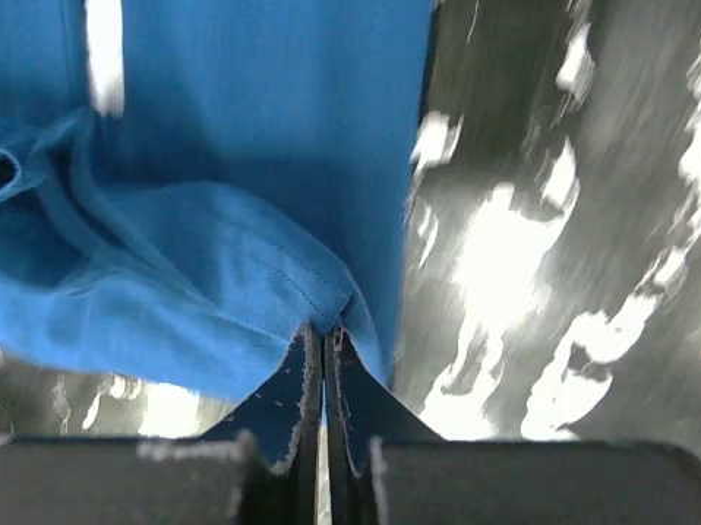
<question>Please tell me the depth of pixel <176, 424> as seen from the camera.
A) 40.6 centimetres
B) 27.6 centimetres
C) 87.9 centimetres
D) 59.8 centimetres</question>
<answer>B)</answer>
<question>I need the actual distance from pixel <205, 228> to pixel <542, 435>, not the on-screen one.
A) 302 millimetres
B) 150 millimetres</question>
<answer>B)</answer>
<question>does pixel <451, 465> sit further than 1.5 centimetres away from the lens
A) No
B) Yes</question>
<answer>B)</answer>
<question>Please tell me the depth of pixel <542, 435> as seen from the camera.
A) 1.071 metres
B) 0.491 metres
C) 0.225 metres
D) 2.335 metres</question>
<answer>C)</answer>
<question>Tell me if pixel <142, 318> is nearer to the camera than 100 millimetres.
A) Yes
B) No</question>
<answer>B)</answer>
